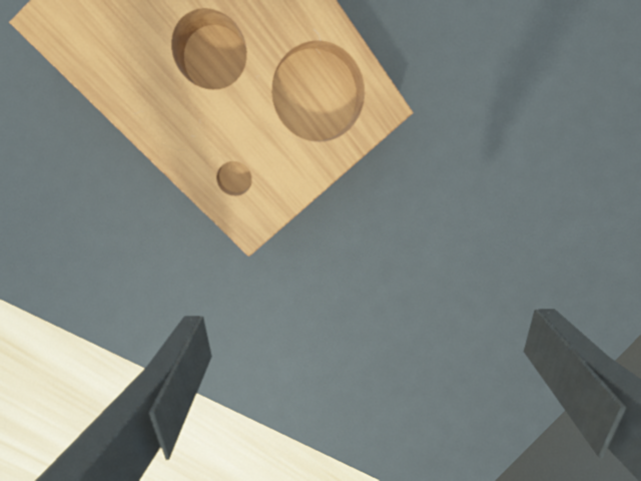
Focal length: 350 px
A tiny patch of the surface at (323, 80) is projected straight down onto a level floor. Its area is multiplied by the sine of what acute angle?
90 deg
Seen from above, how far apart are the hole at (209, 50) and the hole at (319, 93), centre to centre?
3.7 centimetres
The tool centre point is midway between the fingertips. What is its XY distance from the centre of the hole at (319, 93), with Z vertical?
7.4 centimetres
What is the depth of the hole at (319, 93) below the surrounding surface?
1.2 centimetres
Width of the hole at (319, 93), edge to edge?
3.2 centimetres
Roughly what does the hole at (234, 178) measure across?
1.2 centimetres
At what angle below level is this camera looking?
71 deg
